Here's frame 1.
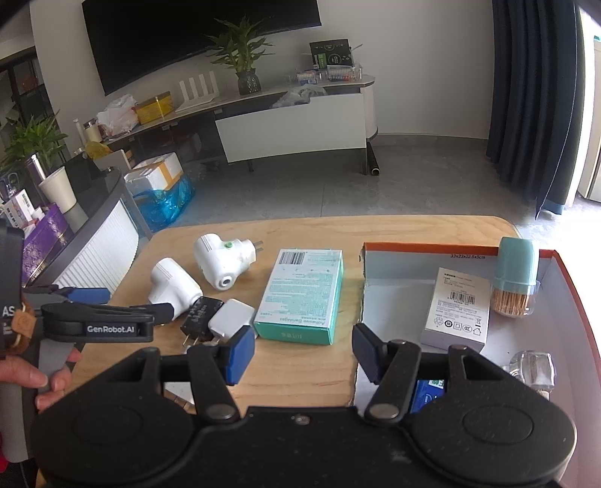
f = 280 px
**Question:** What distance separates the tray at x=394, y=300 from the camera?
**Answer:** Close to 0.271 m.

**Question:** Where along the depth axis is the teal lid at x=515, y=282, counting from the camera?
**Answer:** I'd estimate 0.200 m.

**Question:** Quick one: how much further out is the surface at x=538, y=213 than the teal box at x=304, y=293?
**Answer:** Roughly 0.544 m.

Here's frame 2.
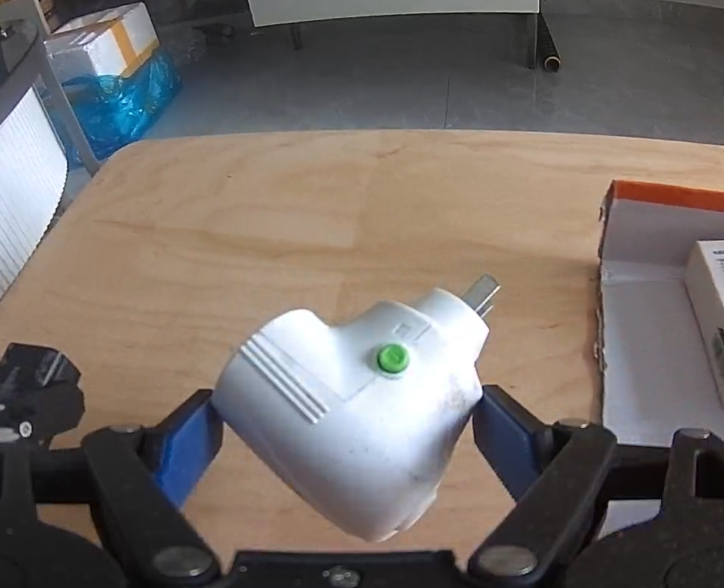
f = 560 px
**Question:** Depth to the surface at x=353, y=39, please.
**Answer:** About 1.392 m.

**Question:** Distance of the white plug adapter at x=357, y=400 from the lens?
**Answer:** 0.114 m from the camera.

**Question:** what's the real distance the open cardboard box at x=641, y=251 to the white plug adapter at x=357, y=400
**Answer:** Somewhere around 0.203 m.

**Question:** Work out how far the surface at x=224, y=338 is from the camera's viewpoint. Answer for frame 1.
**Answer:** About 0.246 m from the camera.

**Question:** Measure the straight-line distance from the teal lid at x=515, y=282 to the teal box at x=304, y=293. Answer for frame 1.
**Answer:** It's about 0.201 m.

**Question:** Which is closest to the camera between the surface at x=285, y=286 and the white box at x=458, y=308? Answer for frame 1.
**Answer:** Should be the white box at x=458, y=308.

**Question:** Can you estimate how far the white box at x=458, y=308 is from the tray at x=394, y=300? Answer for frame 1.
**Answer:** They're about 0.069 m apart.

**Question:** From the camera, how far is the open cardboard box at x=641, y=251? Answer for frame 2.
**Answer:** Roughly 0.254 m from the viewpoint.

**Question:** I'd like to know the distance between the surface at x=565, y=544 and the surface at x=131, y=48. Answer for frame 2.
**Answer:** Around 1.345 m.

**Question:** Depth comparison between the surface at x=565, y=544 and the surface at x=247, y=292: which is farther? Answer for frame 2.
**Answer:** That would be the surface at x=247, y=292.

